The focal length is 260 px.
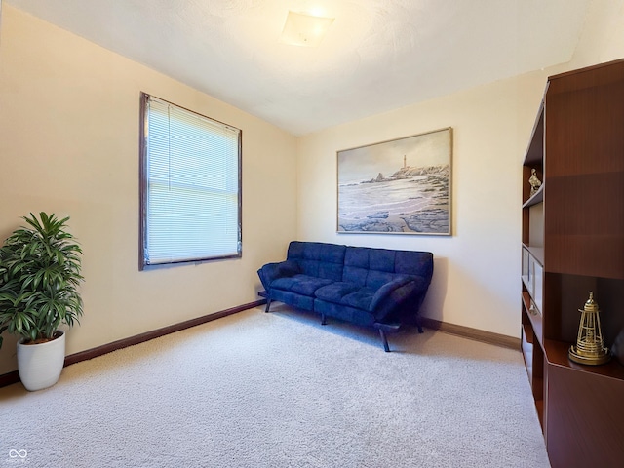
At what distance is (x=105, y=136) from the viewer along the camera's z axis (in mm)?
2314

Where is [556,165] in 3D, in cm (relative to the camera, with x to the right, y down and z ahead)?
(99, -28, 106)

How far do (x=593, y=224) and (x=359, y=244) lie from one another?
2.65 metres

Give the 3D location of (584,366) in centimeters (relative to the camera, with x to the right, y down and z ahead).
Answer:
(108, 52, 103)

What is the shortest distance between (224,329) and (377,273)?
73.3 inches

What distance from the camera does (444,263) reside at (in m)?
2.94

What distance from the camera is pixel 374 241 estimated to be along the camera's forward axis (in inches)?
136

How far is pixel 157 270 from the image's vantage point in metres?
2.68

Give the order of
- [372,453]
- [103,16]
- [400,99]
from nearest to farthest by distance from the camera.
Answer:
[372,453] < [103,16] < [400,99]

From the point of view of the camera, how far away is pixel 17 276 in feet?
5.83

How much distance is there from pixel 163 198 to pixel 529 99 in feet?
12.1

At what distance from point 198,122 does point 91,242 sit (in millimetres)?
1659

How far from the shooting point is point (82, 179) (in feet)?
7.20

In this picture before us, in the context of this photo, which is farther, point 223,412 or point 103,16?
point 103,16

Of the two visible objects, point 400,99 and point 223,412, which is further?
point 400,99

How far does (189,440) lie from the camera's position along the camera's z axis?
140 cm

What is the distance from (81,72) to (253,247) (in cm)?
240

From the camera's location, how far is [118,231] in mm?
2396

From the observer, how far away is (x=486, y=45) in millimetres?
2109

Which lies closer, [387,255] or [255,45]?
[255,45]

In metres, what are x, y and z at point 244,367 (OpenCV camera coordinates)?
(-0.56, 1.10, 2.15)

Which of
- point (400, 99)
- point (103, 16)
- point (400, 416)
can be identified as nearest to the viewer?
point (400, 416)

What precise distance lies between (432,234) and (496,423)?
186cm
